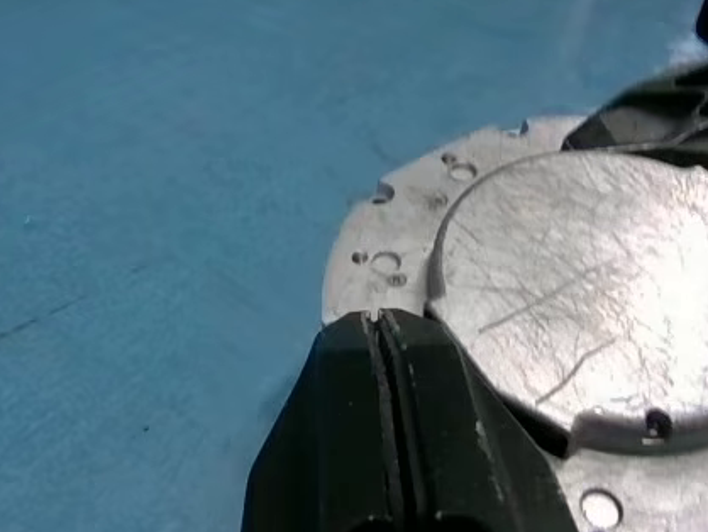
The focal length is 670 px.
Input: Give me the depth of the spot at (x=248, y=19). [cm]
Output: 27.8cm
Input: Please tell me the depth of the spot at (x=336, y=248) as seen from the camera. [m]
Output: 0.120m
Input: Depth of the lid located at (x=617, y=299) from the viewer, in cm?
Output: 10.2cm
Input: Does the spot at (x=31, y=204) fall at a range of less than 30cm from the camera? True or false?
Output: true
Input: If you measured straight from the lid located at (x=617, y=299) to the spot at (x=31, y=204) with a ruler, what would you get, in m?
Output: 0.143m
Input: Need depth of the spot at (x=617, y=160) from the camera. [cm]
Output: 12.2cm
